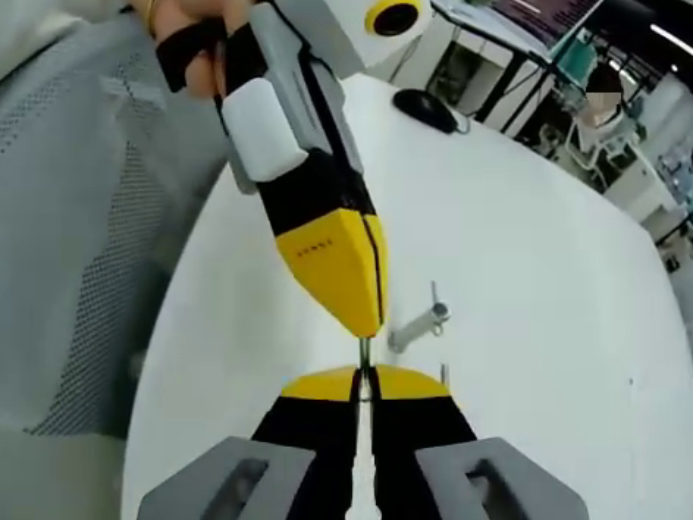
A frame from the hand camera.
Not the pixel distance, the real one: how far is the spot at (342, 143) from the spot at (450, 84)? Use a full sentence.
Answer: Measured point to point, the spot at (342, 143) and the spot at (450, 84) are 258.8 centimetres apart.
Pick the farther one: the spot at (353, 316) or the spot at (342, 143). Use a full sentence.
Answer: Looking at the spot at (353, 316) and the spot at (342, 143), the one further back is the spot at (342, 143).
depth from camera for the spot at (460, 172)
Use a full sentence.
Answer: Along the camera's viewing axis, the spot at (460, 172) is 39.0 centimetres out.
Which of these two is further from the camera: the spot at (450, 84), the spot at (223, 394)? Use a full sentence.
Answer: Of the pair the spot at (450, 84) and the spot at (223, 394), the one farther out is the spot at (450, 84).
